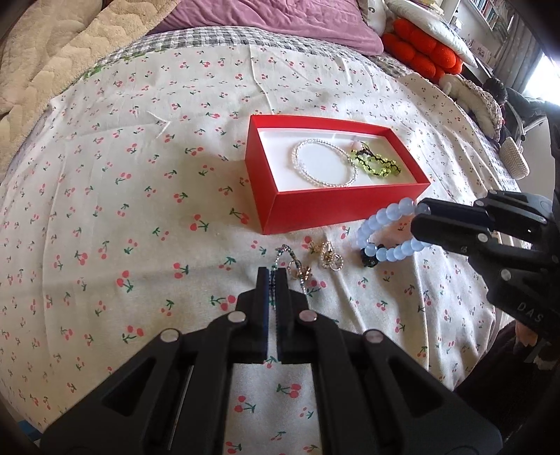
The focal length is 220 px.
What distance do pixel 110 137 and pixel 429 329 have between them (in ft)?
1.41

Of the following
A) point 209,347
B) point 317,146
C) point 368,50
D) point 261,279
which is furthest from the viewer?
point 368,50

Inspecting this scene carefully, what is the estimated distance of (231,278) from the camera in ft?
0.52

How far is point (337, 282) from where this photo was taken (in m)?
0.18

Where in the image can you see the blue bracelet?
(388,233)

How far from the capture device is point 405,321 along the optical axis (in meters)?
0.17

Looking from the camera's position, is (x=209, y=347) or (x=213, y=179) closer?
(x=209, y=347)

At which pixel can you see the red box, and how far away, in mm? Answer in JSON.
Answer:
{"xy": [336, 214], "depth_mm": 184}

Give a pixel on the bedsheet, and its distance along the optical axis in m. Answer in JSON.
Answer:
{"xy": [139, 196], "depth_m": 0.172}

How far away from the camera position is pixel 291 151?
19.0cm

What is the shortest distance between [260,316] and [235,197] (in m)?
0.13

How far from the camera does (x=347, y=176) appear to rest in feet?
0.62

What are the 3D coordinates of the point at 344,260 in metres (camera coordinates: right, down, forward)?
(0.068, 0.037, 0.191)

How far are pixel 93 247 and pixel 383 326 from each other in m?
0.27

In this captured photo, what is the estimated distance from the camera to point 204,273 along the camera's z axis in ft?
0.50

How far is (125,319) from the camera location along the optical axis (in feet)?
0.40

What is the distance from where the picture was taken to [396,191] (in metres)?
0.18

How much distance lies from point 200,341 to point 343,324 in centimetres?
13.2

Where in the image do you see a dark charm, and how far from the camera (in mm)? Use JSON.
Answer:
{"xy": [369, 259], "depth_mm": 188}

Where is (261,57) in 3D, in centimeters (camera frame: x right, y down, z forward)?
(-1.6, -29.6, 30.9)

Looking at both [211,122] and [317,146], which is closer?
[317,146]
